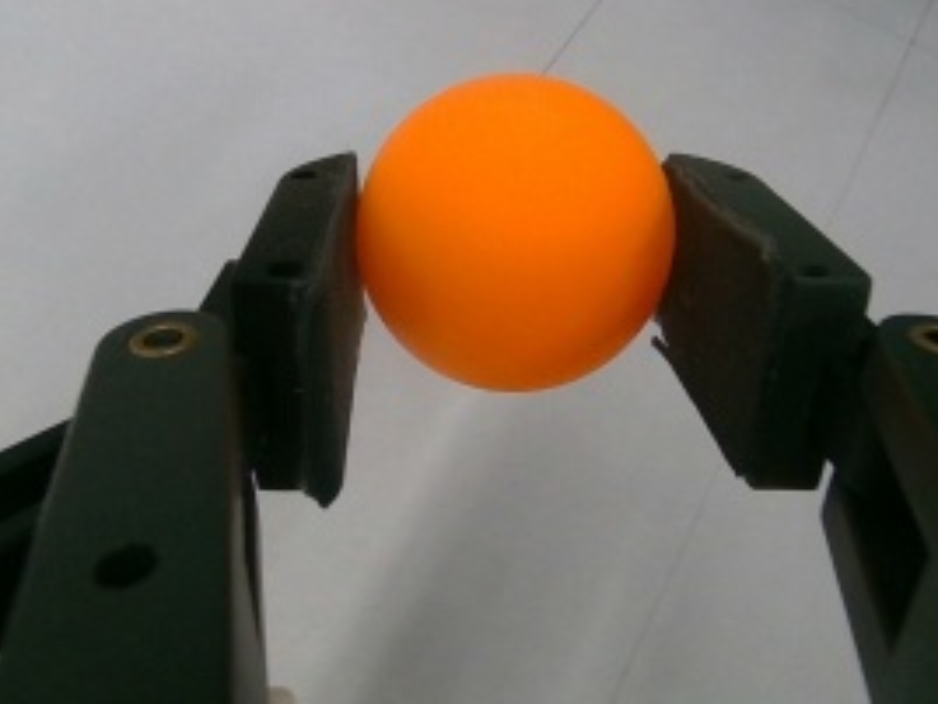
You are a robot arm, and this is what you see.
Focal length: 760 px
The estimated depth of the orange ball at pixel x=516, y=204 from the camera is 9.3 cm.
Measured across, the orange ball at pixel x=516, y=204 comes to 4.2 cm.
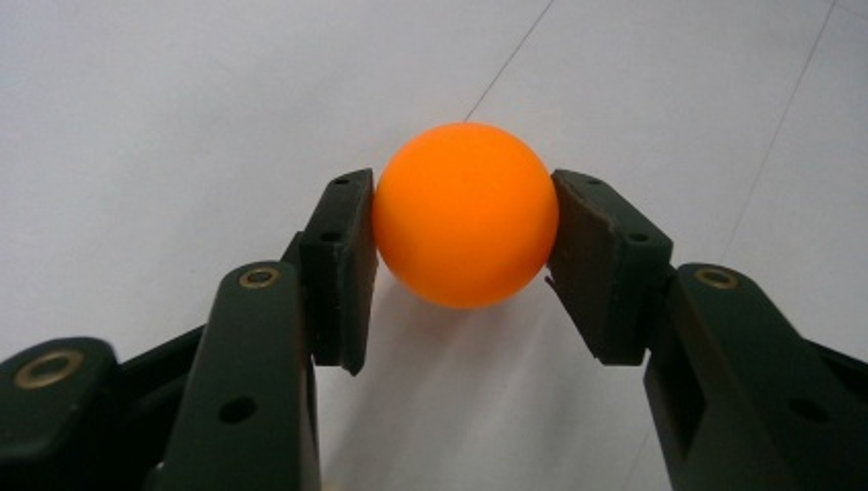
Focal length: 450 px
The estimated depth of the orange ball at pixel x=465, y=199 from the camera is 9.0 cm.
